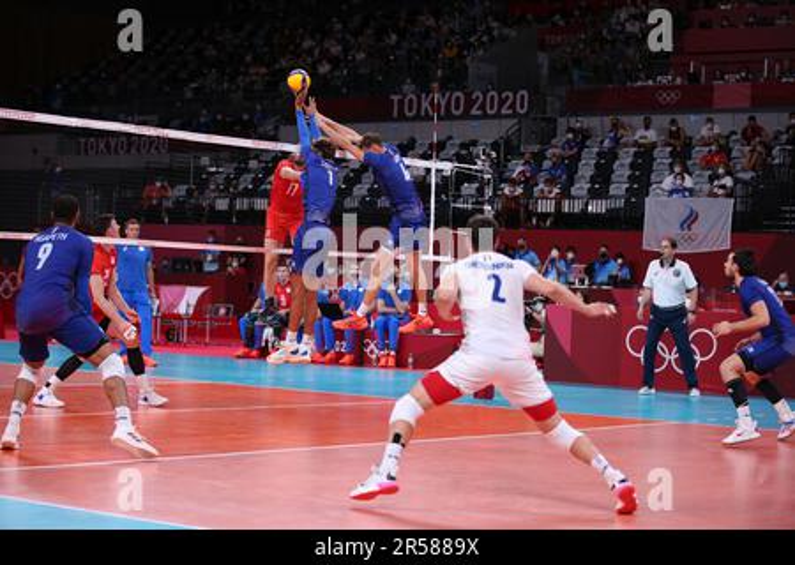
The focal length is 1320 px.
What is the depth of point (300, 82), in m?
13.094
